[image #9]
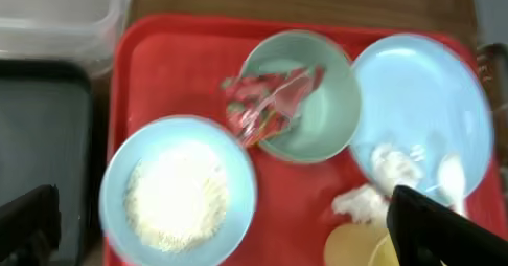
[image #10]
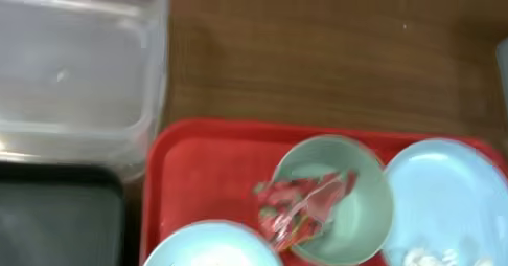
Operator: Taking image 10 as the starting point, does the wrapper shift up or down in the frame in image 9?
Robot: up
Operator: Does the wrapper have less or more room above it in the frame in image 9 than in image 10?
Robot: less
